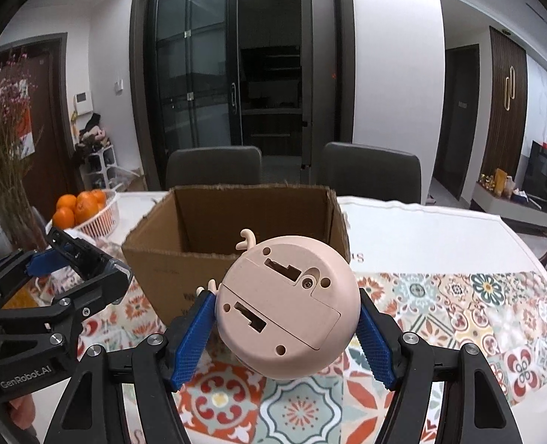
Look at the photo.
how far away is the spot at (226,385) from the camera in this shot
Options: 0.213 m | 0.032 m | 0.113 m | 0.060 m
0.213 m

I'm trying to figure out how much farther back the spot at (473,162) is than the spot at (192,135). Any idea?
Options: 0.447 m | 0.312 m
0.312 m

camera distance: the spot at (231,149) less than the spot at (139,326)?
Options: No | Yes
No

The spot at (281,215) — depth?
Options: 0.152 m | 1.484 m | 0.695 m | 0.325 m
0.325 m

Give me the depth of the spot at (357,391).
Options: 0.097 m | 0.048 m | 0.196 m | 0.398 m
0.196 m

